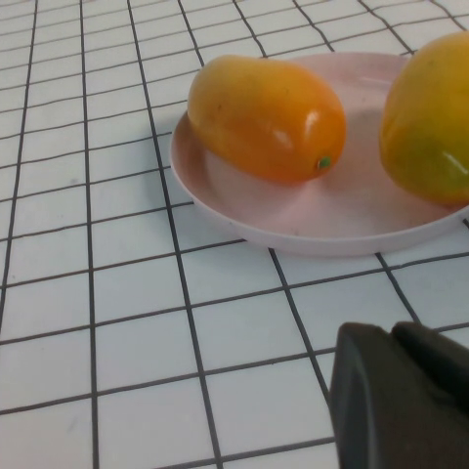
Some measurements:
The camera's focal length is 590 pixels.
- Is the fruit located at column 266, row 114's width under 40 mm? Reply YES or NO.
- NO.
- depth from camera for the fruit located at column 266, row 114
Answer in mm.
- 297 mm.
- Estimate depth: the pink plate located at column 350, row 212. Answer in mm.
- 305 mm.
